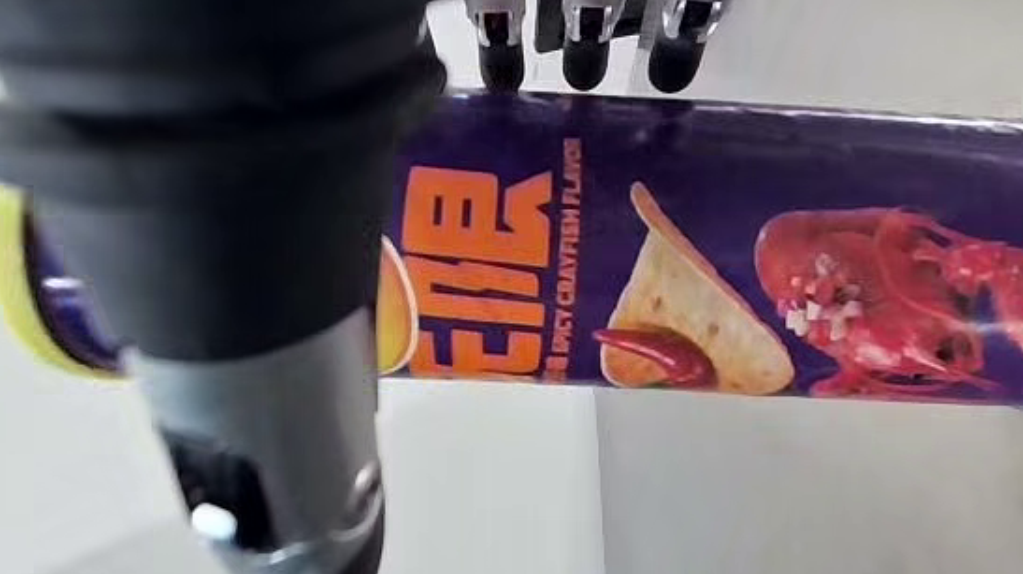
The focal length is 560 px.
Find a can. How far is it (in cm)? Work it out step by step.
Location: (621, 242)
Edges: (740, 393), (755, 107)
Size in the image = √((755 − 740)² + (393 − 107)²) = 286 px
True size ≈ 6.8 cm
Distance from the camera = focal length × true size / size in the image = 560 × 6.8 / 286 = 13.3 cm
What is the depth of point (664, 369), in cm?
13.2
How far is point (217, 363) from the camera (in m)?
0.06
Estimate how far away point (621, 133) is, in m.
0.13
